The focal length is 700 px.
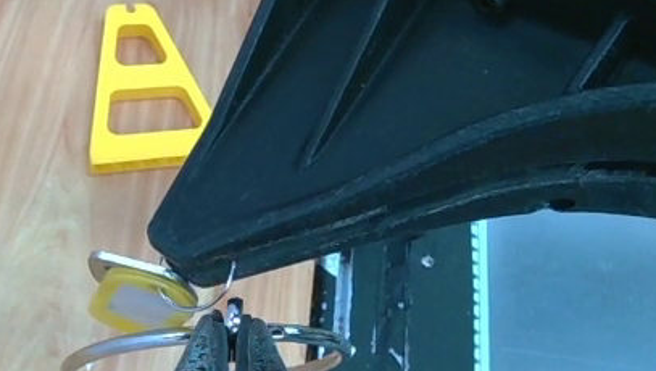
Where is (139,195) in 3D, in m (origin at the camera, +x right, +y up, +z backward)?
(-0.127, -0.007, -0.459)

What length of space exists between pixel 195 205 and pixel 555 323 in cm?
45.7

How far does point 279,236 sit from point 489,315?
1.357 feet

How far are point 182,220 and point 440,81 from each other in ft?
0.19

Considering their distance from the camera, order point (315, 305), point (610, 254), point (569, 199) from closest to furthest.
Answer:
point (569, 199) → point (315, 305) → point (610, 254)

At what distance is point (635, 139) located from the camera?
119 millimetres

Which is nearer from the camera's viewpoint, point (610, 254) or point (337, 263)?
point (337, 263)

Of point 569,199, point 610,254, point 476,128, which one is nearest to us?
point 476,128

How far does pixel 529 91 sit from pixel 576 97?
0.01 m

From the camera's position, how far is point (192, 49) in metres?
0.52

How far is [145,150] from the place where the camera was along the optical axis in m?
0.46

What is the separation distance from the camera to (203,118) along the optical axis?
0.48m

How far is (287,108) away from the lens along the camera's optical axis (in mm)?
144

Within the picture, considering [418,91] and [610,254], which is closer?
[418,91]

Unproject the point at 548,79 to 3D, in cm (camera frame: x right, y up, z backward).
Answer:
(3.8, 1.8, -13.0)

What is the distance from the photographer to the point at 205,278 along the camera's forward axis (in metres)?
0.15

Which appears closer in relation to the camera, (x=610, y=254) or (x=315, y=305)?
(x=315, y=305)

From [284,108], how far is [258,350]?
0.05m

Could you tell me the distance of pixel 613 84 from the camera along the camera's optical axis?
0.12m

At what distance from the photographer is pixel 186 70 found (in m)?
0.50

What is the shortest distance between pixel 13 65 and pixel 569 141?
17.06 inches

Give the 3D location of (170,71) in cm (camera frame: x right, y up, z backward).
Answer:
(-11.3, 8.0, -49.4)

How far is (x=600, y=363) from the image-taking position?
54.3 centimetres
